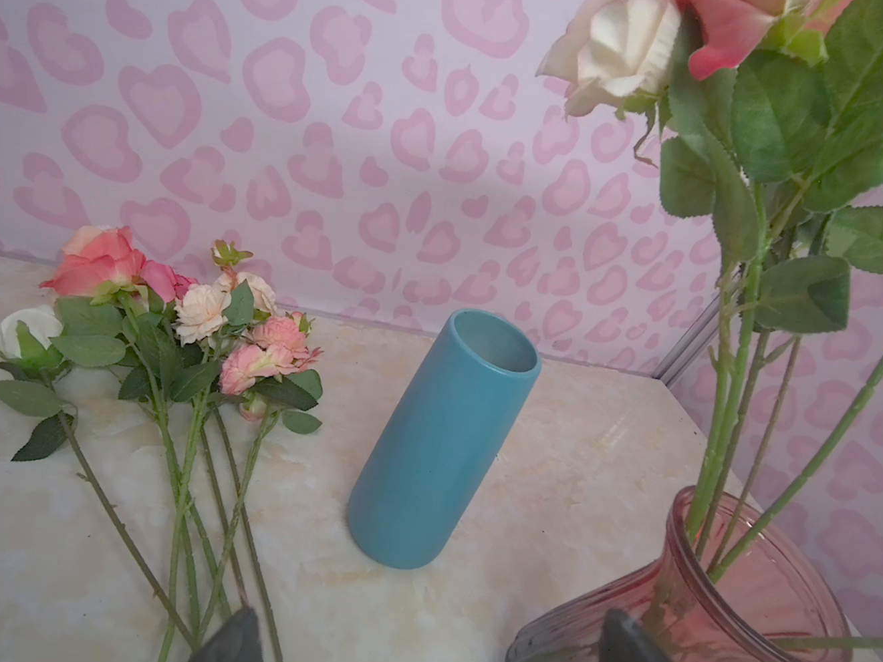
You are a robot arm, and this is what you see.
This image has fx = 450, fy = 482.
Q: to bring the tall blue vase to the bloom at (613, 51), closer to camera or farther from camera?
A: Closer
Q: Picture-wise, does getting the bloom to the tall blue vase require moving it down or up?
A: Down
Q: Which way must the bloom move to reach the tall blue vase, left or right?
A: Left
